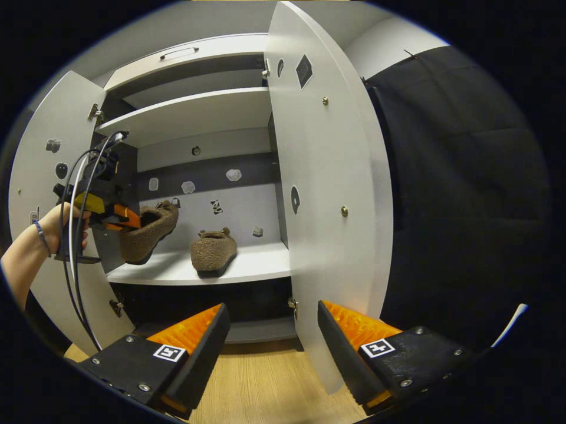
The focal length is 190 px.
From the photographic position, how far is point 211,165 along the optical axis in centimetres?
59.8

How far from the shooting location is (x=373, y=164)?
10.2 centimetres

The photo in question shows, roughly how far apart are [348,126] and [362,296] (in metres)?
0.139

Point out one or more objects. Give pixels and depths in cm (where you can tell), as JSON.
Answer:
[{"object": "light wooden floor", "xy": [256, 388]}, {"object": "cabinet", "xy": [197, 112], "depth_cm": 40.7}, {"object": "shelf", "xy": [256, 268], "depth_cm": 41.4}]

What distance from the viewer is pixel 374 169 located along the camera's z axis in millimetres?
102

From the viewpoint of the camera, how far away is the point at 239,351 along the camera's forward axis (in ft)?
1.386

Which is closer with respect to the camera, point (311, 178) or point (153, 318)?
point (311, 178)

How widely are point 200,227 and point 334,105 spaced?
610 mm

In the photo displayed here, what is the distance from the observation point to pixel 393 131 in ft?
2.846

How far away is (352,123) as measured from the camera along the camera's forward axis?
0.108 m

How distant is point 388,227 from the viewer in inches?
4.28

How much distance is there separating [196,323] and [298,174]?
21.7cm

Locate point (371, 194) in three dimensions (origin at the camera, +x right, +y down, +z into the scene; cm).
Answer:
(5.4, -1.3, 10.6)

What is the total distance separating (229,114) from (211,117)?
5.4 cm

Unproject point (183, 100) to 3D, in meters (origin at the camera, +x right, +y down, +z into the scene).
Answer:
(-0.230, -0.308, 0.330)

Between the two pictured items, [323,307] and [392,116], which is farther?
[392,116]

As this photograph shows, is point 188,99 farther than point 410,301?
No

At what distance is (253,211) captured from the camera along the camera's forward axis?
636 millimetres
